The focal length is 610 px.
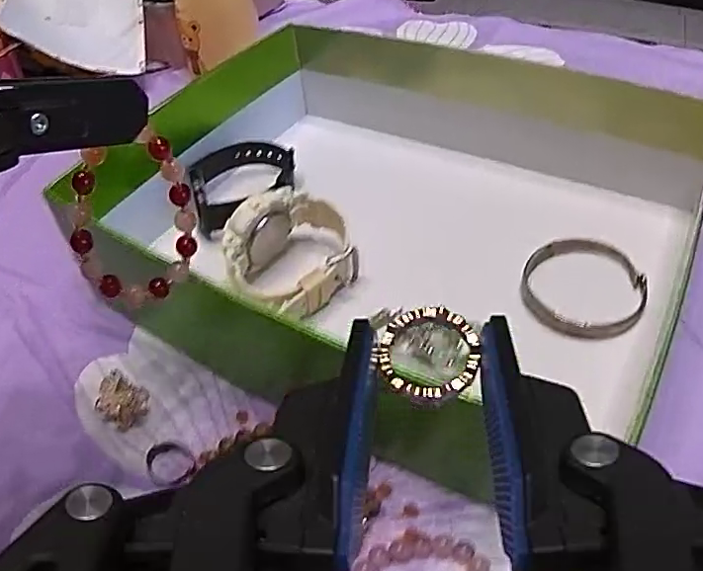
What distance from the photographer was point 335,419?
0.322ft

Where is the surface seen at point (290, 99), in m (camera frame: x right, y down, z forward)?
(-0.044, -0.125, 0.401)

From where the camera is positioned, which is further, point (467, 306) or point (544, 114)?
point (544, 114)

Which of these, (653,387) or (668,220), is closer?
(653,387)

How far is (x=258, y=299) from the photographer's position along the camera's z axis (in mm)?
284

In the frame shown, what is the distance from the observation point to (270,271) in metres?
0.31

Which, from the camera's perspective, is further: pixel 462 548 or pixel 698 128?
pixel 698 128

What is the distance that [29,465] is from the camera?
0.810 ft

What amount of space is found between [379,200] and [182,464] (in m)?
0.18

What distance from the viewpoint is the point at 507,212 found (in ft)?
1.06

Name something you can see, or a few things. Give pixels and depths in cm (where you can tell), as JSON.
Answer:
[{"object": "small brooch", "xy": [124, 396], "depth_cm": 25.7}, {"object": "green box", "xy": [594, 109], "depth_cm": 29.2}, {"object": "silver bangle", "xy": [583, 287]}, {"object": "silver ring", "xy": [168, 462]}, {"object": "cream watch", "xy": [290, 258], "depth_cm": 31.7}, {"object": "black watch", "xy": [240, 174], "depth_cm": 37.8}]

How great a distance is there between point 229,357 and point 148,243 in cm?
12.6

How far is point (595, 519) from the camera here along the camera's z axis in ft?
0.23

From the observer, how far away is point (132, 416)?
262 millimetres

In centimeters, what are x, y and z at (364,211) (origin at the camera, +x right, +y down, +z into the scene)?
(0.7, -4.1, 34.1)

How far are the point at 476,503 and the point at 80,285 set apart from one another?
0.24 metres

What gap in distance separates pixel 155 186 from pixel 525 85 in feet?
0.70

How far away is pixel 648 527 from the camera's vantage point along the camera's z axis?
0.210ft
